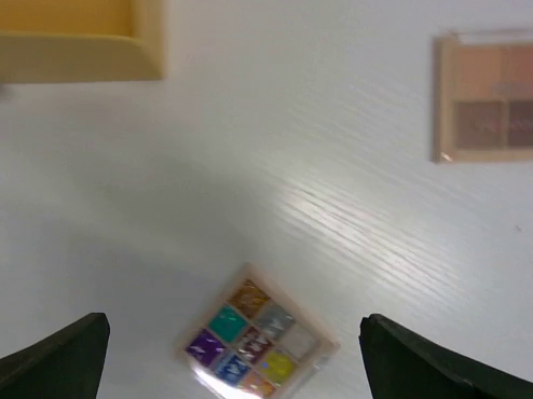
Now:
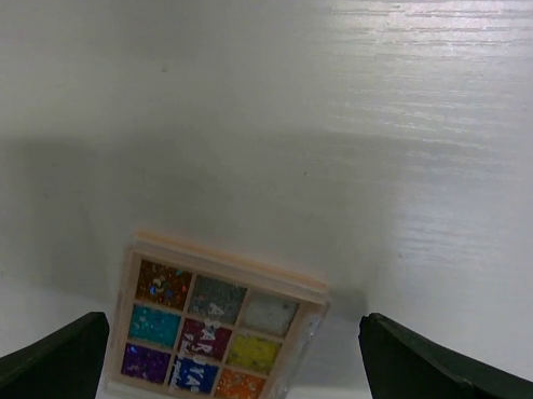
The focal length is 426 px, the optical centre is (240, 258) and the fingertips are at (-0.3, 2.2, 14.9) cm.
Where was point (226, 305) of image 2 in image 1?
[278, 327]
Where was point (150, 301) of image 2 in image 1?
[235, 306]
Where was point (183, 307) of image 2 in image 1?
[252, 319]
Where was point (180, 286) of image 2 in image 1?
[259, 304]
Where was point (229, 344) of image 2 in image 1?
[266, 354]
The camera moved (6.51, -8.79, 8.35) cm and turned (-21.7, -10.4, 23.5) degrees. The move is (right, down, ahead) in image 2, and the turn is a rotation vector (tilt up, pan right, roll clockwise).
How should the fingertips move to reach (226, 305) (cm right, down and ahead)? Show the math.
Same point in image 1: (278, 327)
Lens distortion: small
With the camera's turn undone = (278, 327) rotated by (21.7, 10.4, -23.5) degrees = (350, 128)
Disparity in y = 128 - 305 = -177 px
Pixels from centre = 128 - 258 = -130 px
Depth = (focal length * move down - pixels from centre * move ahead) / disparity = (426 * (-8.79) - (-130) * 8.35) / (-177) = (-3744.54 - (-1085.5)) / (-177) = -2659.04 / (-177) = 15.0 cm
Right of the camera = (x - centre x) * depth / focal length = (226 - 240) * 15.0 / 426 = -0.5 cm
Down from the camera = (y - centre y) * depth / focal length = (305 - 258) * 15.0 / 426 = 1.7 cm
From the fingertips = (right, down, depth) - fingertips = (-0.5, 1.7, 15.0) - (-0.3, 2.2, 14.9) = (-0.2, -0.5, 0.1) cm
Is that point where the fingertips would close? yes
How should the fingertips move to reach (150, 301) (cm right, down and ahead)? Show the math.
Same point in image 1: (235, 306)
Lens distortion: small
With the camera's turn undone = (235, 306) rotated by (21.7, 10.4, -23.5) degrees = (299, 127)
Disparity in y = 127 - 301 = -174 px
Pixels from centre = 127 - 258 = -131 px
Depth = (focal length * move down - pixels from centre * move ahead) / disparity = (426 * (-8.79) - (-131) * 8.35) / (-174) = (-3744.54 - (-1093.85)) / (-174) = -2650.69 / (-174) = 15.2 cm
Right of the camera = (x - centre x) * depth / focal length = (150 - 240) * 15.2 / 426 = -3.2 cm
Down from the camera = (y - centre y) * depth / focal length = (301 - 258) * 15.2 / 426 = 1.5 cm
From the fingertips = (right, down, depth) - fingertips = (-3.2, 1.5, 15.2) - (-0.3, 2.2, 14.9) = (-2.9, -0.7, 0.3) cm
Is that point where the fingertips would close? maybe
